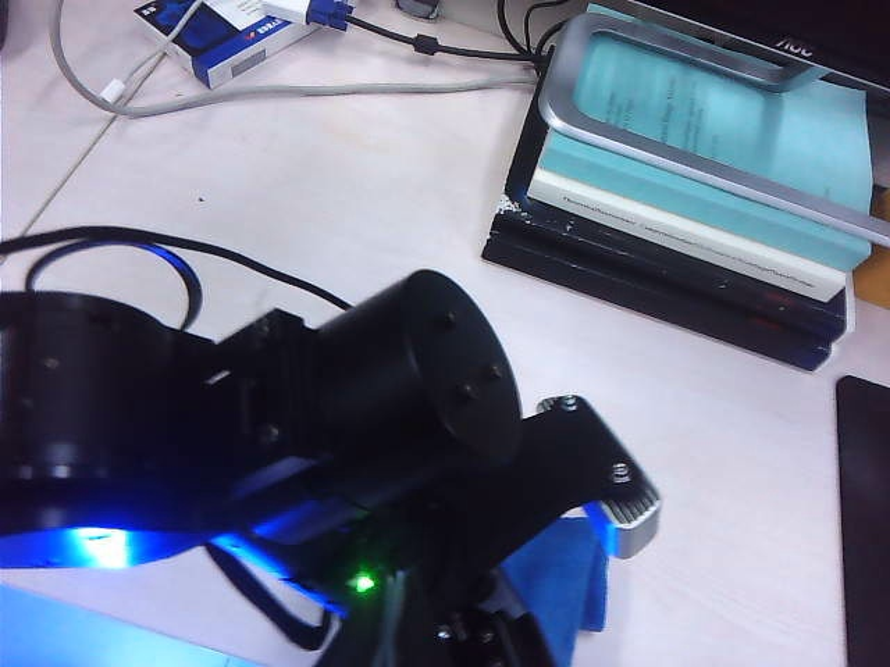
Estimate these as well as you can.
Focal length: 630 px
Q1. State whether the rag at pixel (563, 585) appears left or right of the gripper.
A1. Right

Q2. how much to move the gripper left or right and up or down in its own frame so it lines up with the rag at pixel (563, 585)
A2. Right 6.9 cm and down 23.3 cm

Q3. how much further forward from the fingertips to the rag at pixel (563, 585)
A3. 17.3 cm

